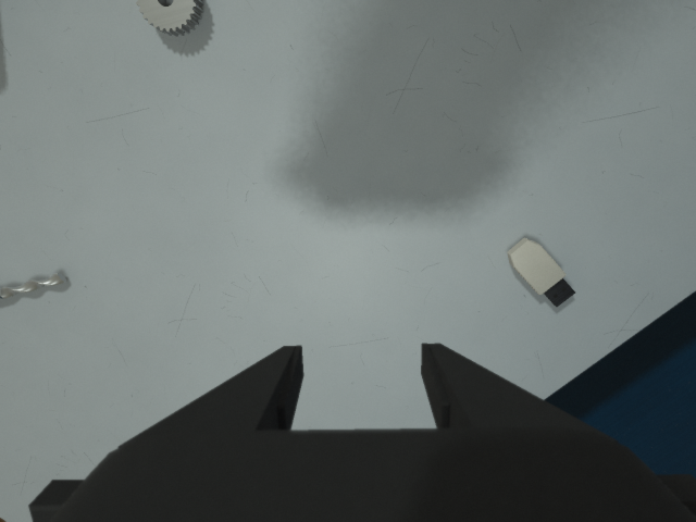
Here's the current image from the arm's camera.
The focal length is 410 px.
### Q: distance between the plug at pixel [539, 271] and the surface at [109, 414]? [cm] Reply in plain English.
That's roughly 26.7 cm.

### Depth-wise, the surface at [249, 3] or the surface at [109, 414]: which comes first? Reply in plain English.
The surface at [249, 3], it seems.

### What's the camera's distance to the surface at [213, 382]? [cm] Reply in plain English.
Roughly 24.4 cm from the viewpoint.

